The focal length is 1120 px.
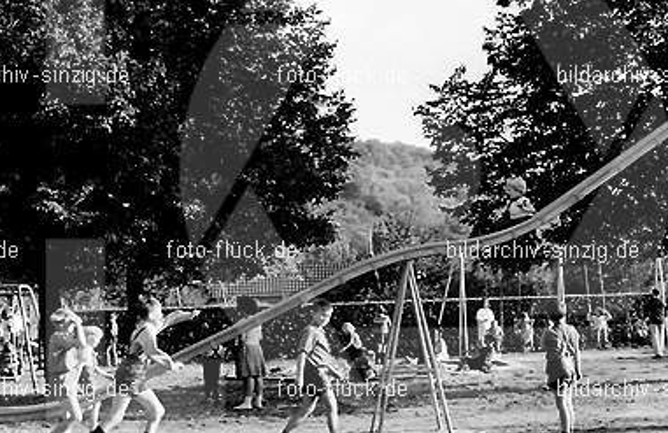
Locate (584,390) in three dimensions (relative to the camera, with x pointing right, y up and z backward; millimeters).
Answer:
(4726, -3276, -20827)

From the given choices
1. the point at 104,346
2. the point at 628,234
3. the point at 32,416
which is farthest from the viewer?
the point at 104,346

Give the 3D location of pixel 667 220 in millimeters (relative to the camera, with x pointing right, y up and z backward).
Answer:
(6432, -61, -21307)

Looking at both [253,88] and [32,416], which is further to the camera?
[253,88]

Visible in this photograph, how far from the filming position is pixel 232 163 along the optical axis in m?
23.3

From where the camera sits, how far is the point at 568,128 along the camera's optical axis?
2137 centimetres

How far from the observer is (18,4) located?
2173cm

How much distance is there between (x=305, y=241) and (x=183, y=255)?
2616 millimetres

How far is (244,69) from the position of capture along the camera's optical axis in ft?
76.9

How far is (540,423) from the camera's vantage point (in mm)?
16774

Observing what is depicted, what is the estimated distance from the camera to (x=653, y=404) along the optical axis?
61.0ft

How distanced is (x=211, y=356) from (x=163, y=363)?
8.17 m

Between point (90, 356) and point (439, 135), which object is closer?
point (90, 356)

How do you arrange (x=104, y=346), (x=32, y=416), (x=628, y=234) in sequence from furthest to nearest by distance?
(x=104, y=346), (x=628, y=234), (x=32, y=416)

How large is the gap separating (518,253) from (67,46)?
977cm

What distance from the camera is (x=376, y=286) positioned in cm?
3433

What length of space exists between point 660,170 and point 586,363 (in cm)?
825

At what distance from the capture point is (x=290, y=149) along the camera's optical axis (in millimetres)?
23626

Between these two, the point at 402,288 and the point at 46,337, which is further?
the point at 46,337

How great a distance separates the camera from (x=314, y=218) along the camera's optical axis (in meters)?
24.5

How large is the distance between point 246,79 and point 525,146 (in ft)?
19.4

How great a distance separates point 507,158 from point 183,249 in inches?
273

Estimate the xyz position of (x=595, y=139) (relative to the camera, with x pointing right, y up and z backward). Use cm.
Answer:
(499, 148, -2123)
